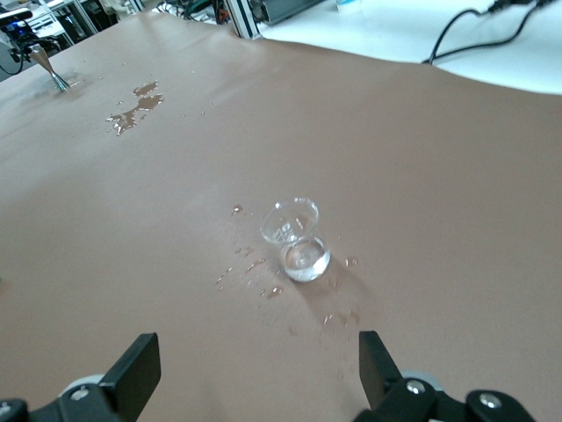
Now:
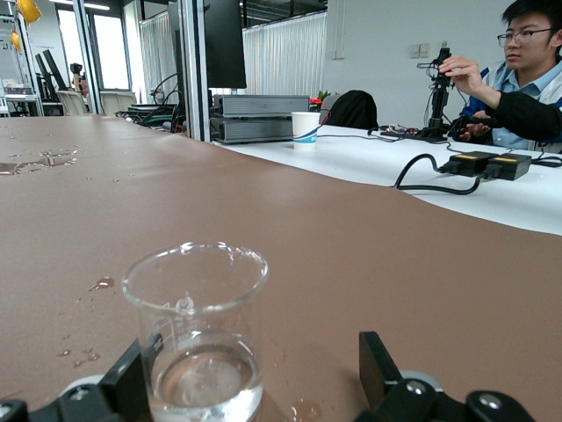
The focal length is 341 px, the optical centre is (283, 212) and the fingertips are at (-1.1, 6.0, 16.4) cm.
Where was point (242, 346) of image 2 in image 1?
[317, 240]
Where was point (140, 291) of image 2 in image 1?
[267, 230]
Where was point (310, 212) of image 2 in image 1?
[356, 116]
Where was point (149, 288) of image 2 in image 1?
[269, 226]
